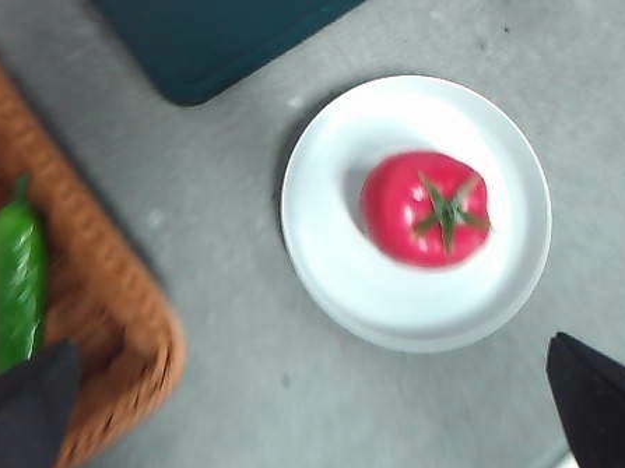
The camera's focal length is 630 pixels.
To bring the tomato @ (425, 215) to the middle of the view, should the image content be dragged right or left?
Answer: left
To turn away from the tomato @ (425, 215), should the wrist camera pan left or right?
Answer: left
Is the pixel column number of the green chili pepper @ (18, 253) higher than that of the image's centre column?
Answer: no
